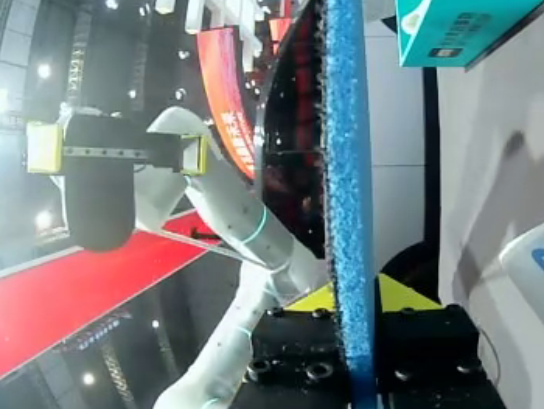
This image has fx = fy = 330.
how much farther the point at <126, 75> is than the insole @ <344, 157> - 516.3 centimeters
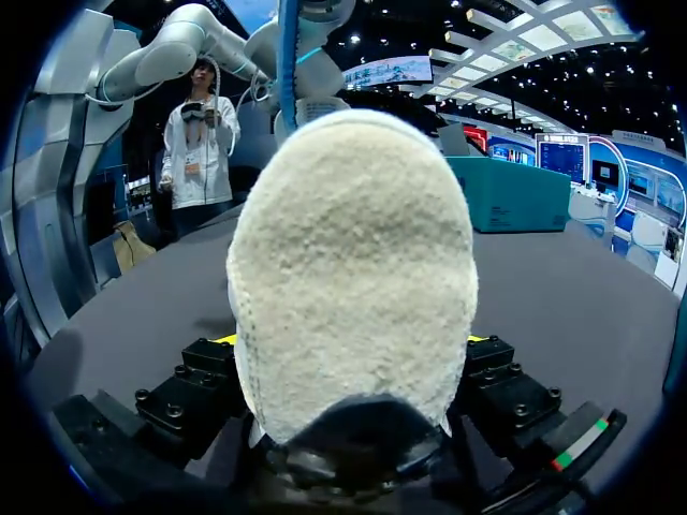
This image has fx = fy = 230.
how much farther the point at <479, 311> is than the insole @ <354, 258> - 11.7 centimeters
